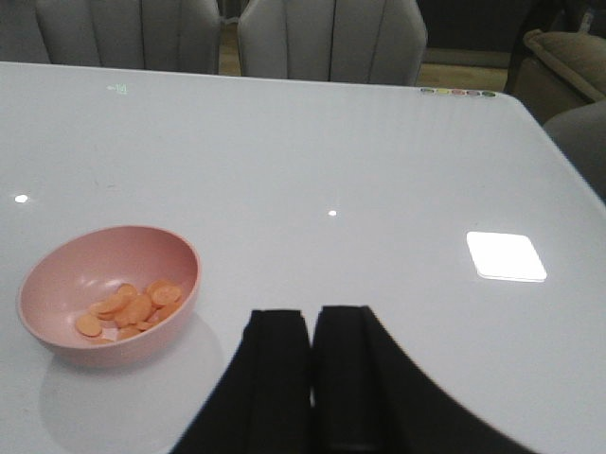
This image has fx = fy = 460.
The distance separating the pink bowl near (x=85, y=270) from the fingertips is 344 millimeters.
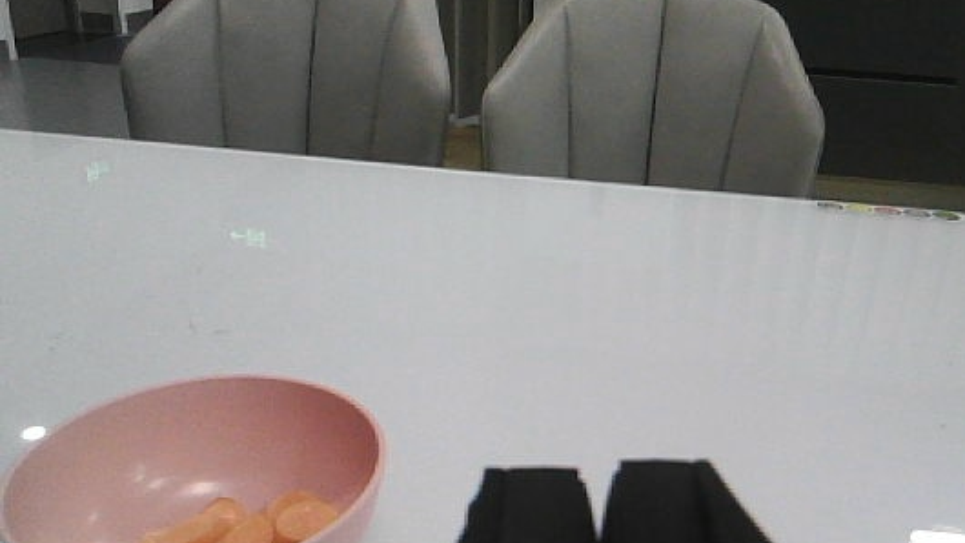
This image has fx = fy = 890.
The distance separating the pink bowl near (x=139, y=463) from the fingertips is 319 millimeters.
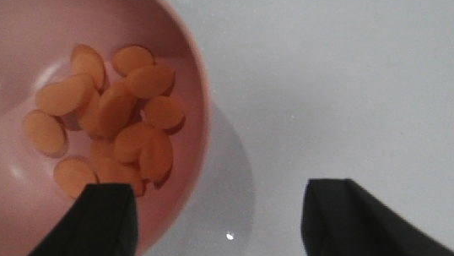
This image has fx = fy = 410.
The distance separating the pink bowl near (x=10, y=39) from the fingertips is 142 millimeters.
